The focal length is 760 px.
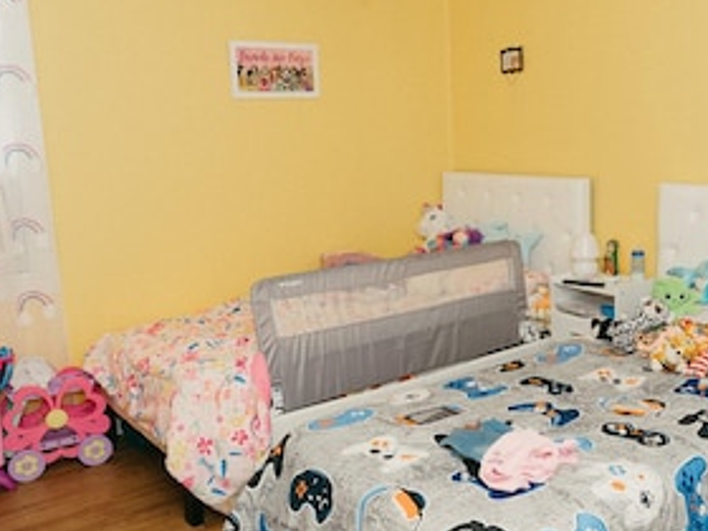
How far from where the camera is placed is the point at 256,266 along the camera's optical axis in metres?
4.33

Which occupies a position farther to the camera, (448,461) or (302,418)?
(302,418)

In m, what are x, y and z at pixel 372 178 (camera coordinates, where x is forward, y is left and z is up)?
(4.62, -0.15, 0.53)

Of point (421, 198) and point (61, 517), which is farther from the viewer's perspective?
point (421, 198)

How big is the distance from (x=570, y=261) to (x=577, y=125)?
746 mm

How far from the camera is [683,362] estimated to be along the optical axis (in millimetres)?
2614

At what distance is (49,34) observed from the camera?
3701 millimetres

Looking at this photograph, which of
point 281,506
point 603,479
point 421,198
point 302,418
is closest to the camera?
point 603,479

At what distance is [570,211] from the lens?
3.94 meters

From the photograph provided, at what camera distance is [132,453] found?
3860 mm

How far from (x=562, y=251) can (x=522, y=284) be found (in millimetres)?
677

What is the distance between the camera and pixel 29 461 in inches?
143

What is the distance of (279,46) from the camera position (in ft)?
13.9

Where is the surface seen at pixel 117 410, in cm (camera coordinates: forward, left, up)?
(371, 104, -66)

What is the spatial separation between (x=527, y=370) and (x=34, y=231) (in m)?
2.34

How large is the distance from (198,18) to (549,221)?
208cm

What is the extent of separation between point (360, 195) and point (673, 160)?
1.85 m

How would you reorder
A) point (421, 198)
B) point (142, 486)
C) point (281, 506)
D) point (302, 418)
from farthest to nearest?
point (421, 198) > point (142, 486) > point (302, 418) > point (281, 506)

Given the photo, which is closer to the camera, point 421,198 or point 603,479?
point 603,479

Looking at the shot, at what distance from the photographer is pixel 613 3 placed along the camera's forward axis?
12.0 ft

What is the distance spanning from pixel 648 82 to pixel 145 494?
298 centimetres

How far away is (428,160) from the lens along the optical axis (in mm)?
4826

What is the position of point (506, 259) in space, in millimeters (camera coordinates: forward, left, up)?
(3390, -711, 30)
